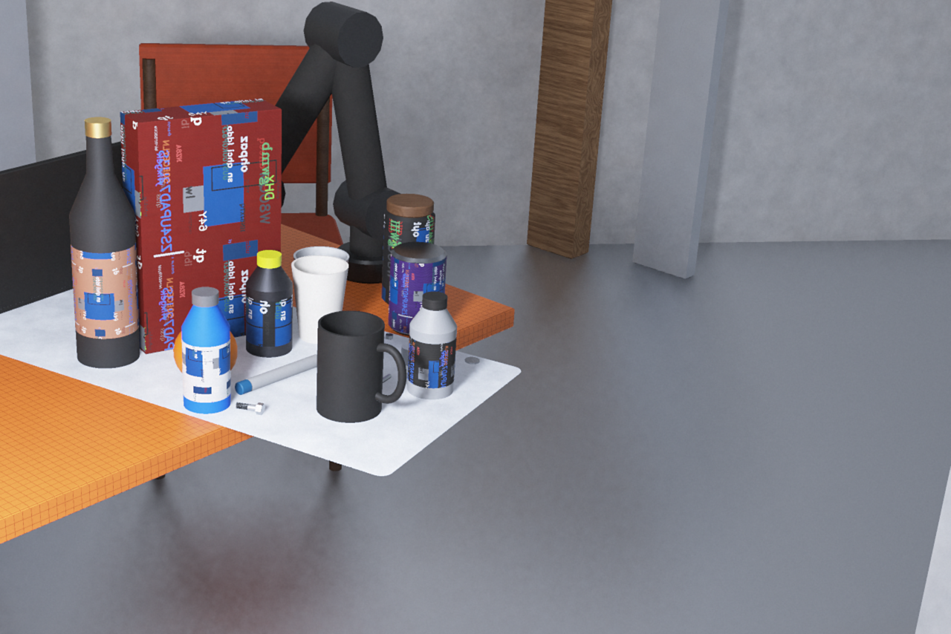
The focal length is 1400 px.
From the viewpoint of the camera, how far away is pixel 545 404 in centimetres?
344.2

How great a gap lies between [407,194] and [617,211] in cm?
266.9

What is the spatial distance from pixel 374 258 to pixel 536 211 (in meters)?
2.47

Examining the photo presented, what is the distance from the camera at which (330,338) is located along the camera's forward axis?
1581 millimetres

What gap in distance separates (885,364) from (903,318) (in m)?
0.38

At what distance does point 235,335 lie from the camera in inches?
71.60

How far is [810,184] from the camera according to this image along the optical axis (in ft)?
15.23

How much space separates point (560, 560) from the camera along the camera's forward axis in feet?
9.16

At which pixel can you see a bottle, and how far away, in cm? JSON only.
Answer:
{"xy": [432, 349], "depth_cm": 165.9}

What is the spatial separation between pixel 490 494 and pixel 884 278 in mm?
1955

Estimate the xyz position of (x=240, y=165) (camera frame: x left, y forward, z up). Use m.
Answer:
(0.291, 1.736, 0.188)

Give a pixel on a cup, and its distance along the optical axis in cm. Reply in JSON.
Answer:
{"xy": [317, 291], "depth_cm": 178.0}

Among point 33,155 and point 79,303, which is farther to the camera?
point 33,155

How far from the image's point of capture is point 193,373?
5.239 ft

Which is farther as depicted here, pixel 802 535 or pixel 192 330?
pixel 802 535

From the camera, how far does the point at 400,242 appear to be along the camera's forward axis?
1902 mm

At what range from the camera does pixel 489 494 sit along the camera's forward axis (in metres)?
3.02

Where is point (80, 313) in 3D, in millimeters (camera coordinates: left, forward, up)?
(477, 1692, 4)

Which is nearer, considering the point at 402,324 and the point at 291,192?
the point at 402,324
